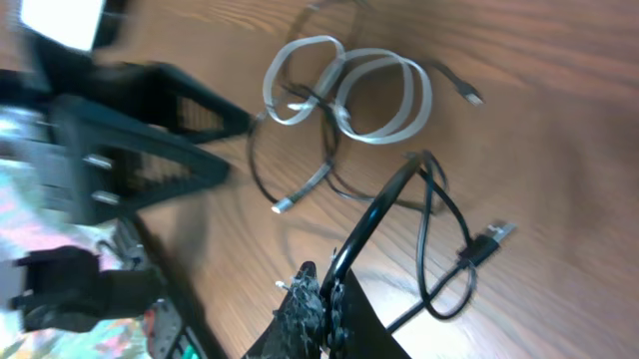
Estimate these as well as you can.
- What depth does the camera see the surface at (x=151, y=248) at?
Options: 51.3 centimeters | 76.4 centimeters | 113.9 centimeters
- 51.3 centimeters
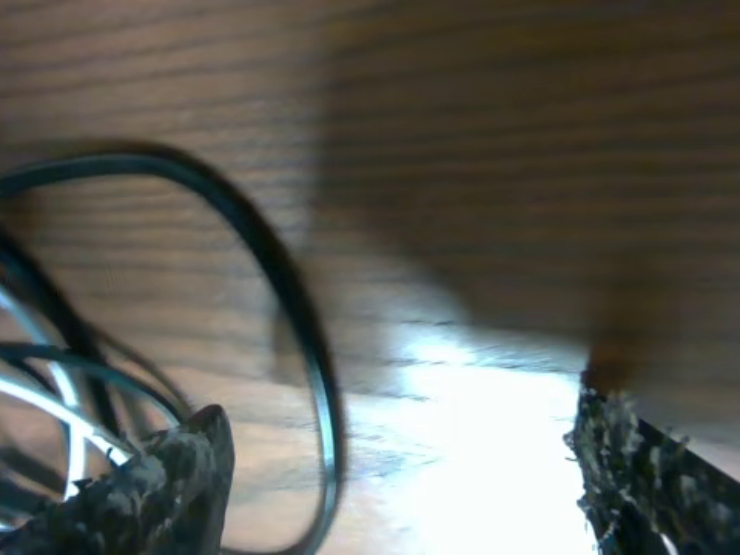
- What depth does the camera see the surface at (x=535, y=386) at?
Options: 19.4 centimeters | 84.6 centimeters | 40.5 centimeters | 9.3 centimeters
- 9.3 centimeters
